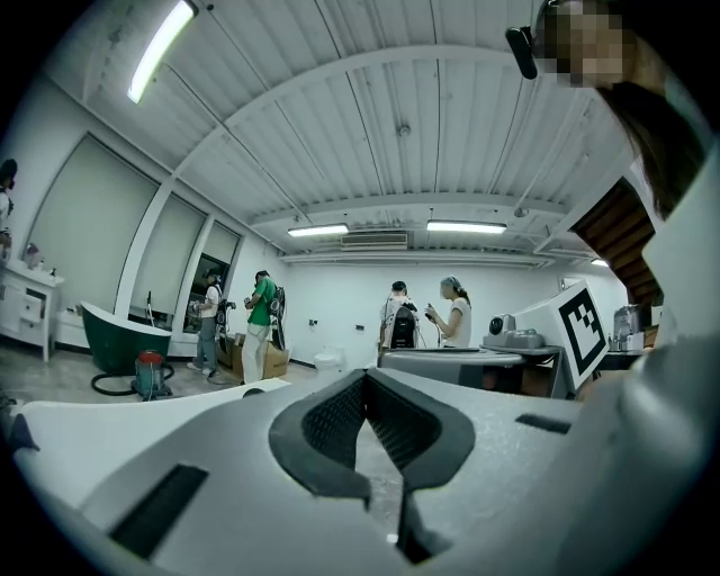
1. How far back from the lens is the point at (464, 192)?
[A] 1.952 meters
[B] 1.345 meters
A
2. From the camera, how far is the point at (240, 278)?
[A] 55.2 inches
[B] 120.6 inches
B
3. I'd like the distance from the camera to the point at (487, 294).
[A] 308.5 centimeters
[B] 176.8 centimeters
A
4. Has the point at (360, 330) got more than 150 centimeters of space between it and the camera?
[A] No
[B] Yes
B
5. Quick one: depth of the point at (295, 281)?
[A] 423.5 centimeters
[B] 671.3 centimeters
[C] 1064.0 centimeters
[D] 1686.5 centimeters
A
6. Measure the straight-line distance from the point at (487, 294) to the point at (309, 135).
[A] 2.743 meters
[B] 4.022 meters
B
